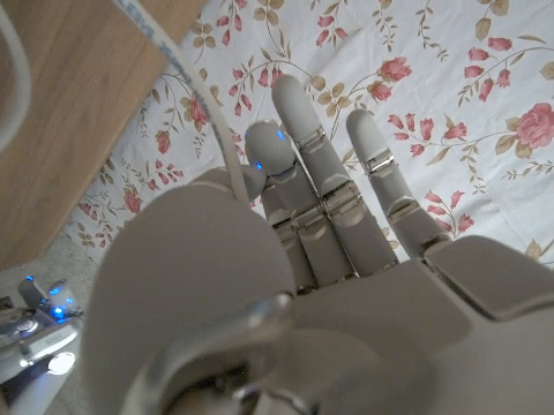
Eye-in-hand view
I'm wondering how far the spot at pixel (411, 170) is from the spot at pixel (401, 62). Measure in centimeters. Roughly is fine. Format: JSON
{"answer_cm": 14}
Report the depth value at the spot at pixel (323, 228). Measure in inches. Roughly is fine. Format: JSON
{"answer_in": 4}
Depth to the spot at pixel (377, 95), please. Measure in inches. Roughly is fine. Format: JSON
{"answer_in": 14}
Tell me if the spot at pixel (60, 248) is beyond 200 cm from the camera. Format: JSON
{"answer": false}
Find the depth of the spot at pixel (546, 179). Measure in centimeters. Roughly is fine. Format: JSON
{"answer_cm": 30}
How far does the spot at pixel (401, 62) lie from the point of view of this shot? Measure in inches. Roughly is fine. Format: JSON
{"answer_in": 13}
